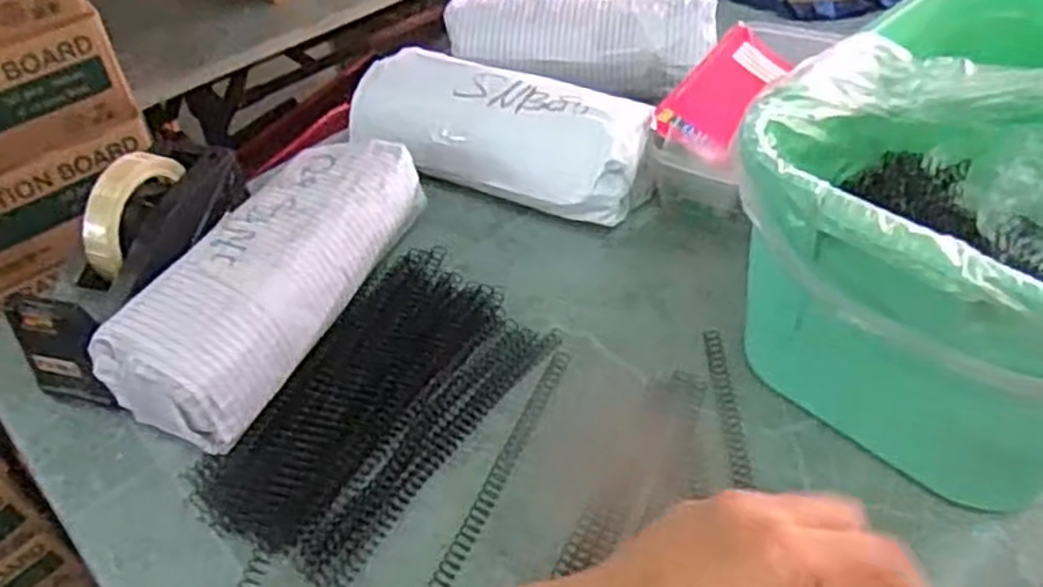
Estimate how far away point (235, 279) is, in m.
0.585
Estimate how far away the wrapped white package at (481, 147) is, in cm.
72.3
